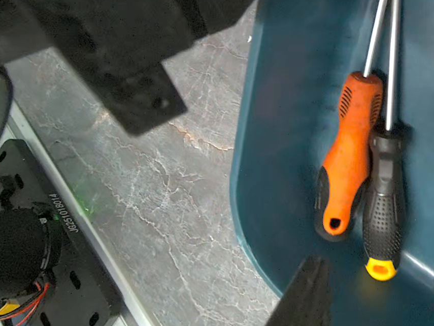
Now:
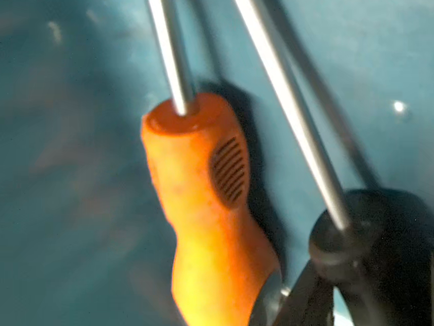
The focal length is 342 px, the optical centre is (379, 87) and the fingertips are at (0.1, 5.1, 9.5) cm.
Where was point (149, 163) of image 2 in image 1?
[348, 92]
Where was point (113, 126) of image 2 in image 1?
[321, 76]
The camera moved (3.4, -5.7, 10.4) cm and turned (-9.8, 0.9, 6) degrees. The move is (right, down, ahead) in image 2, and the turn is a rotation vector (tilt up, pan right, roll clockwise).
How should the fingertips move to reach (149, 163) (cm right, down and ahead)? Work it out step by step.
Match in image 1: (348, 92)
Lens distortion: small
Corrected for the turn = (348, 92) rotated by (9.8, -0.9, -6) degrees = (340, 37)
Parallax in x = 340 - 149 = 191 px
Pixels from centre = 340 - 379 = -39 px
Depth = (focal length × move right - pixels from centre × move ahead) / parallax = (342 × 3.4 - (-39) × 10.4) / 191 = (1162.8 - (-405.6)) / 191 = 1568.4 / 191 = 8.2 cm
Right of the camera = (x - centre x) × depth / focal length = (149 - 379) × 8.2 / 342 = -5.5 cm
Down from the camera = (y - centre y) × depth / focal length = (163 - 87) × 8.2 / 342 = 1.8 cm
Offset = (right, down, depth) - fingertips = (-5.5, 1.8, 8.2) - (0.1, 5.1, 9.5) = (-5.6, -3.3, -1.3) cm
Between the fingers? no
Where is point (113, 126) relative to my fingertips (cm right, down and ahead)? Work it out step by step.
Match in image 1: (321, 76)
Lens distortion: small
Corrected for the turn = (321, 76) rotated by (9.8, -0.9, -6) degrees = (310, 23)
Parallax in x = 310 - 113 = 197 px
Pixels from centre = 310 - 379 = -69 px
Depth = (focal length × move right - pixels from centre × move ahead) / parallax = (342 × 3.4 - (-69) × 10.4) / 197 = (1162.8 - (-717.6)) / 197 = 1880.4 / 197 = 9.5 cm
Right of the camera = (x - centre x) × depth / focal length = (113 - 379) × 9.5 / 342 = -7.4 cm
Down from the camera = (y - centre y) × depth / focal length = (126 - 87) × 9.5 / 342 = 1.1 cm
Offset = (right, down, depth) - fingertips = (-7.4, 1.1, 9.5) - (0.1, 5.1, 9.5) = (-7.5, -4.0, 0.0) cm
Between the fingers? no
